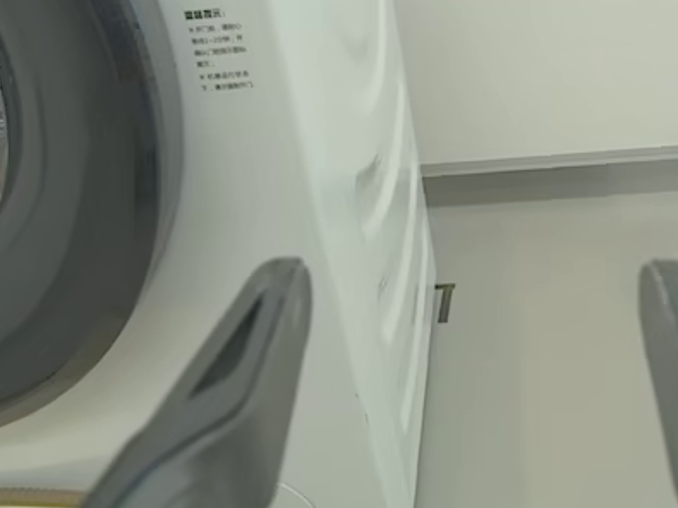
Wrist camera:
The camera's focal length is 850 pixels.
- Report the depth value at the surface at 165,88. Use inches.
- 18.9 in
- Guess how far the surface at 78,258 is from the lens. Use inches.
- 20.5 in
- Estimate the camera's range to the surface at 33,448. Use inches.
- 25.9 in
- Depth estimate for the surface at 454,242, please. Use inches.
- 46.4 in
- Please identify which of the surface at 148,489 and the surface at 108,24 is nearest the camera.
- the surface at 148,489
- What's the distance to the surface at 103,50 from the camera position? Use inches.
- 17.3 in
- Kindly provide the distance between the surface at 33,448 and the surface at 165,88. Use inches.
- 12.6 in
